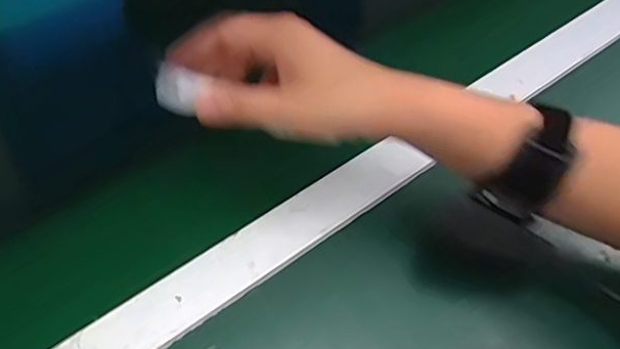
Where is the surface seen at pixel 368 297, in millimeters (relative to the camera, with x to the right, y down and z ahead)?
(39, 85, 398)

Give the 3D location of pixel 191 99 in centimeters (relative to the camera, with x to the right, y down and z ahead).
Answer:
(-7.1, -4.3, 35.2)

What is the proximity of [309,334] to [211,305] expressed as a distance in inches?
2.62

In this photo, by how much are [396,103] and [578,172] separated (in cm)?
10.9

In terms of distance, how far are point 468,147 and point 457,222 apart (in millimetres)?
49

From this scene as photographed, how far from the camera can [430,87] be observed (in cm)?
36.2

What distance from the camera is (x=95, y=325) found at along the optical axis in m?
0.354

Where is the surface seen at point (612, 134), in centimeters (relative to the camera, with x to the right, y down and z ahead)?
(16.9, -2.0, 35.8)

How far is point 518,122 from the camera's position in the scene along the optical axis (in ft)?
1.167

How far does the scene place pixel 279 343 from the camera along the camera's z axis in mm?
365

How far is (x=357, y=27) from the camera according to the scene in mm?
2490

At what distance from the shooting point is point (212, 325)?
364 millimetres

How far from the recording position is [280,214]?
42.6 centimetres

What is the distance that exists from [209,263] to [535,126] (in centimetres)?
21.7

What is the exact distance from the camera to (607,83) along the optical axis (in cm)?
77.1

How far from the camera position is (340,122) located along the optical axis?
0.365 m
